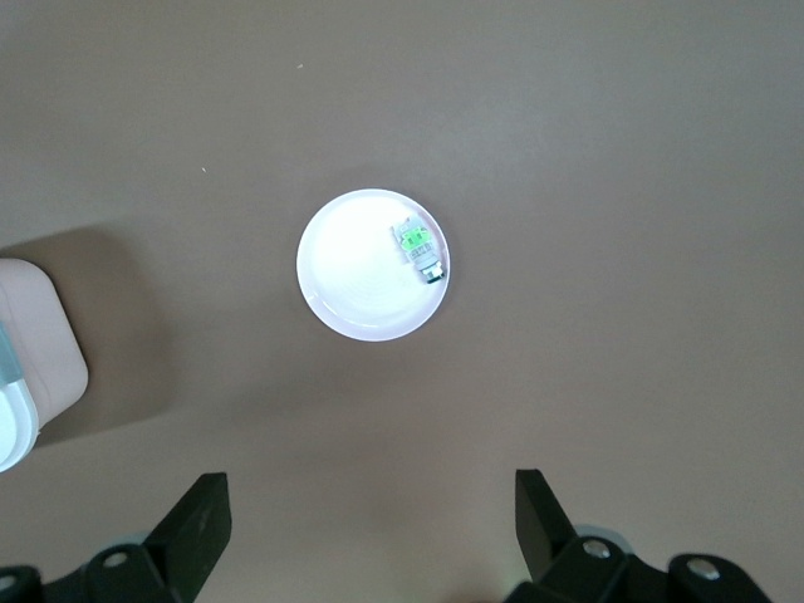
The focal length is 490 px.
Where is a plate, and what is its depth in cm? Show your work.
Pixel: (361, 283)
Edges: (306, 231), (442, 299)
Size in the image = √((442 - 306)² + (299 - 231)²) = 152 px
Real size ≈ 18.3 cm
Distance from the camera = focal length · real size / size in the image = 490 · 18.3 / 152 = 59.0 cm
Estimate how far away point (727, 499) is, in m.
0.662
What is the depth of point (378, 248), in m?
0.596
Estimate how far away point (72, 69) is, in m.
0.559
